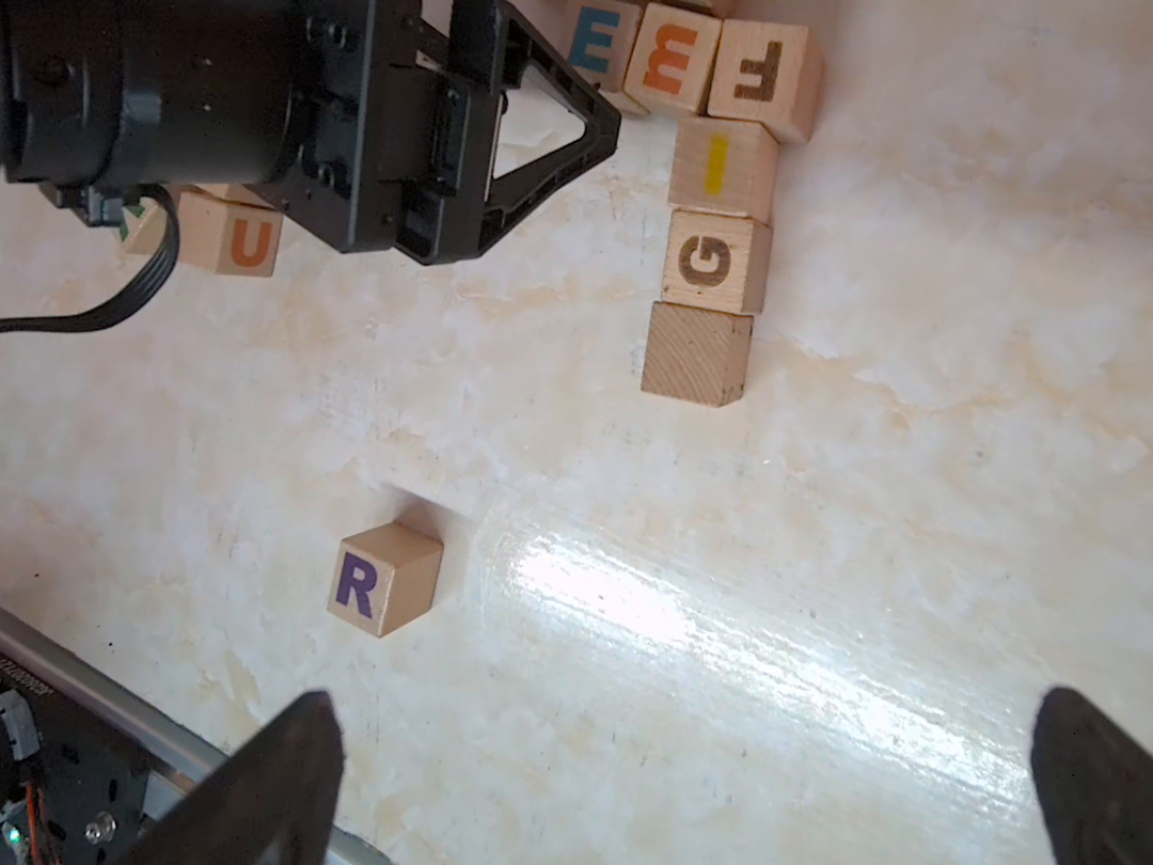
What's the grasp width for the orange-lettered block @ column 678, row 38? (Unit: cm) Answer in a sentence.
The real width of the orange-lettered block @ column 678, row 38 is roughly 2.8 centimetres.
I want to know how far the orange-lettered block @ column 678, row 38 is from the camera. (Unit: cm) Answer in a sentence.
Along the camera's viewing axis, the orange-lettered block @ column 678, row 38 is 24.2 centimetres out.
